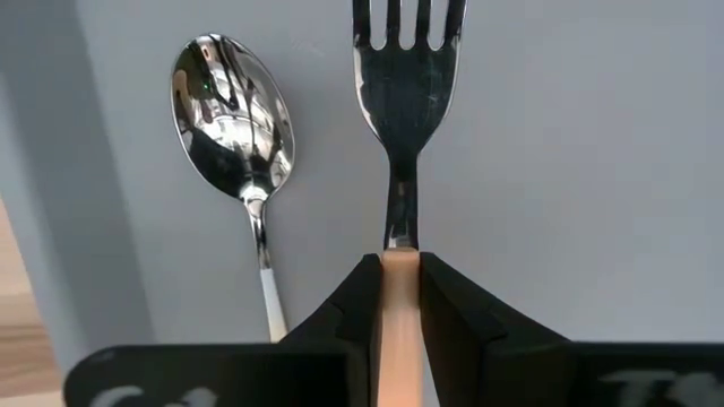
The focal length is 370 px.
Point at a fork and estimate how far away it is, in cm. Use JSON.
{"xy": [404, 68], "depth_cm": 9.6}
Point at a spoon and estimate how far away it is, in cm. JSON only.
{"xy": [231, 113], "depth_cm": 11.5}
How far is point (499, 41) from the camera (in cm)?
13.6
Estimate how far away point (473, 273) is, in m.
0.16
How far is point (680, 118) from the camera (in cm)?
15.0
